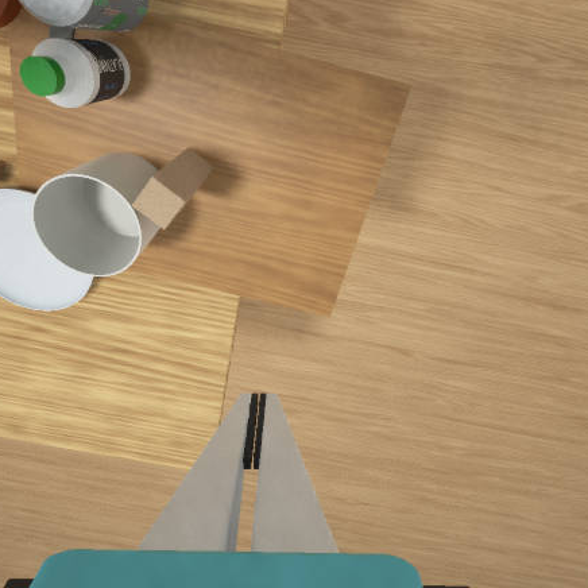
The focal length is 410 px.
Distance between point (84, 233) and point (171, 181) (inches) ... 6.7 inches
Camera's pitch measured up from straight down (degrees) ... 32°
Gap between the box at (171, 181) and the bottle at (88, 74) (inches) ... 3.4 inches
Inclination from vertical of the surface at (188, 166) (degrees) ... 0°
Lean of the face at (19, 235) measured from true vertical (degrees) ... 90°
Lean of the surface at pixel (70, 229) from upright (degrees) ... 1°
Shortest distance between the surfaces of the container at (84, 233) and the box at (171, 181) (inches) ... 0.5 inches
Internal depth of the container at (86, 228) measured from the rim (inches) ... 3.8 inches
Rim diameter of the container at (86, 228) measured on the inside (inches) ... 4.2 inches
